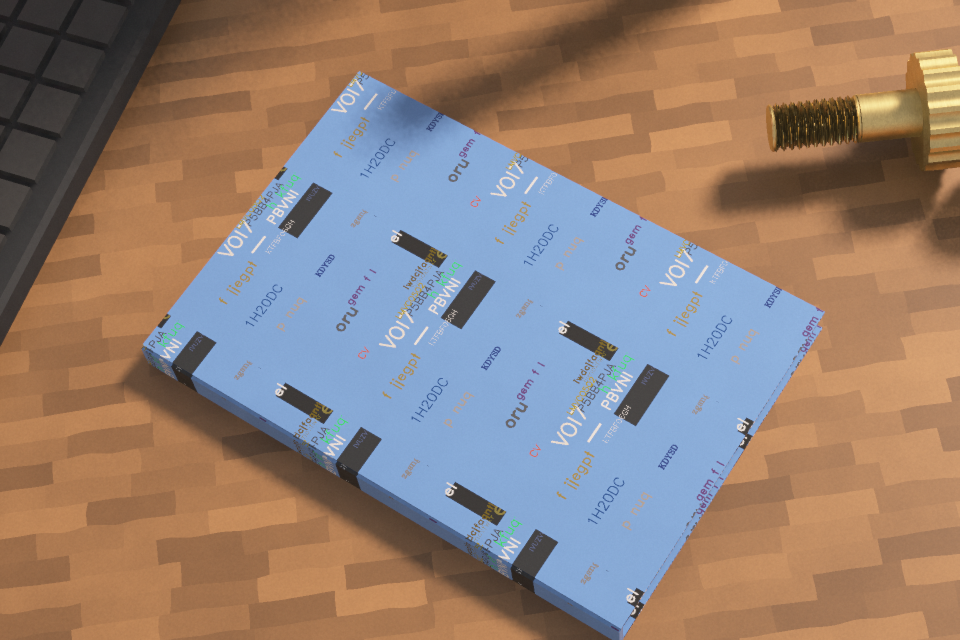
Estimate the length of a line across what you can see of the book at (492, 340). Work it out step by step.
Real size ≈ 17.9 cm
Opposite edges: (257, 200), (724, 479)
Apparent size = √((724 − 257)² + (479 − 200)²) = 544 px
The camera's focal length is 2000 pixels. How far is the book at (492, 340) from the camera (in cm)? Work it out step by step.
Depth = focal length × real size ÷ apparent size = 2000 × 17.9 ÷ 544 = 65.8 cm
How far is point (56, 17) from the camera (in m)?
0.69
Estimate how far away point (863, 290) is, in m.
0.64
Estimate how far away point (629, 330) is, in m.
0.63
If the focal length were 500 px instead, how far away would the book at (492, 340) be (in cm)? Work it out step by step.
Depth = focal length × real size ÷ apparent size = 500 × 17.9 ÷ 544 = 16.5 cm
